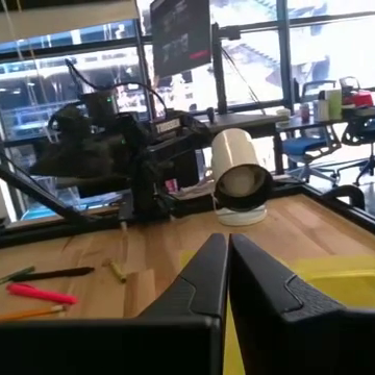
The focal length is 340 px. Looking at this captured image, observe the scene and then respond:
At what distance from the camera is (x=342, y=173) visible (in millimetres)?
3418

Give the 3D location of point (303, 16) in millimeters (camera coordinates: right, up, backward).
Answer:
(1247, 1838, -3581)

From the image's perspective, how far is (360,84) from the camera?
376.5 centimetres

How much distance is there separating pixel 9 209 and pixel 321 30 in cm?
366.7

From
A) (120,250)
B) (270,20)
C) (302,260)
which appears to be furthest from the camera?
(270,20)

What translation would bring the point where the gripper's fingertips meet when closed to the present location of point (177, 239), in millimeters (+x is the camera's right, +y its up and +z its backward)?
(-31, -78, -530)

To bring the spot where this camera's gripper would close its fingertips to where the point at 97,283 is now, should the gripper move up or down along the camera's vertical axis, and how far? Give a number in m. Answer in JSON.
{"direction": "down", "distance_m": 0.129}

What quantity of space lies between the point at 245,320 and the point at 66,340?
0.181 ft

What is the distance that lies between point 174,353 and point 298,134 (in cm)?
328.1

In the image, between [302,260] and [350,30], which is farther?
[350,30]

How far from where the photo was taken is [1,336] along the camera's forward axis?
3.6cm

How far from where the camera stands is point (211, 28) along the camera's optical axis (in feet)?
3.619

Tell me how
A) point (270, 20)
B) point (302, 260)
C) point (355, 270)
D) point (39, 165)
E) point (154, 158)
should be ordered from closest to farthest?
point (355, 270), point (302, 260), point (39, 165), point (154, 158), point (270, 20)

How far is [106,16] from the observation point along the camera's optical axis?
11.191 ft

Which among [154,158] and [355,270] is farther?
[154,158]

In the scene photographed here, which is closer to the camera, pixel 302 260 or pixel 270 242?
pixel 302 260

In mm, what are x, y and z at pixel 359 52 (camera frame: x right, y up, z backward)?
(1926, 1507, -3712)

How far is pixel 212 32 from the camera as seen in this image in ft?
3.649

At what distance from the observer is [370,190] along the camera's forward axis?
310.5 cm

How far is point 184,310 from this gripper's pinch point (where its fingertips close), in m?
0.051

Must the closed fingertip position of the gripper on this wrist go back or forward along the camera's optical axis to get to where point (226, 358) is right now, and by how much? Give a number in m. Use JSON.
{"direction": "forward", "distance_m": 0.225}

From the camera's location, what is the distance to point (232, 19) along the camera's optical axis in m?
3.539

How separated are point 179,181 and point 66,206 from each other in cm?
44.2

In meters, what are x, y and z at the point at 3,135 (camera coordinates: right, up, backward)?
(-1.925, 0.541, -3.569)

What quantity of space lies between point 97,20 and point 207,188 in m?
3.224

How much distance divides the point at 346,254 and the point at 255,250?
0.469 m

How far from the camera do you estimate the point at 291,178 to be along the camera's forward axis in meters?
0.831
